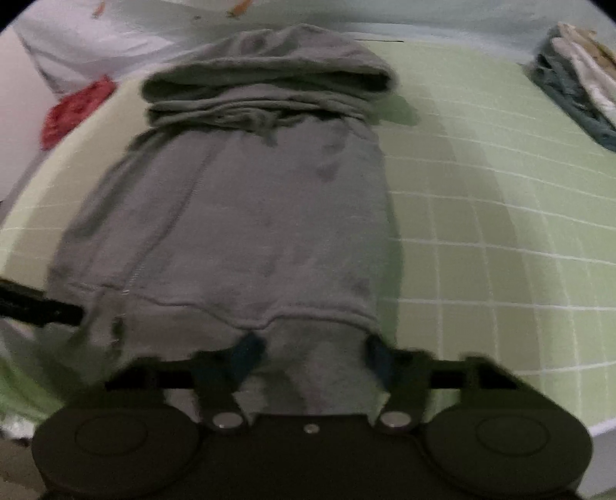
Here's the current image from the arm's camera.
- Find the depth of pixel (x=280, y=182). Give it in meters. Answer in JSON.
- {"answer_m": 0.224}
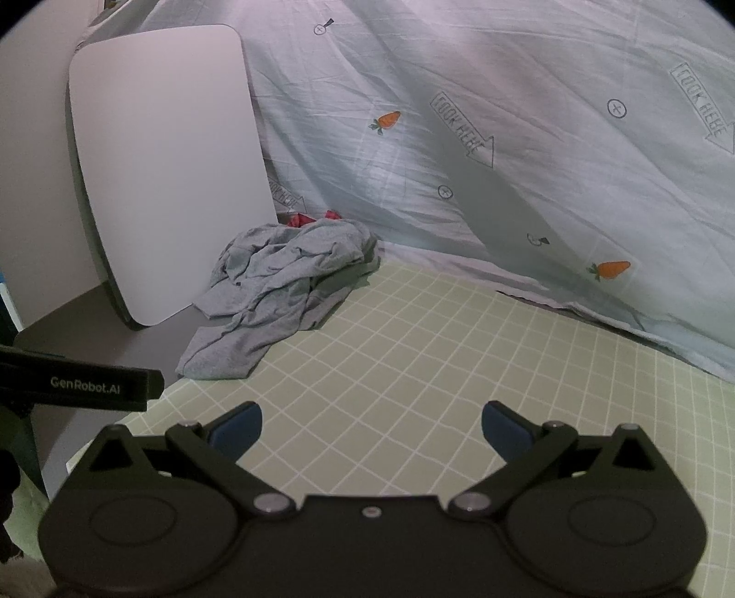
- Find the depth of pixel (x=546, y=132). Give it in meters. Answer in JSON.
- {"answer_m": 0.403}
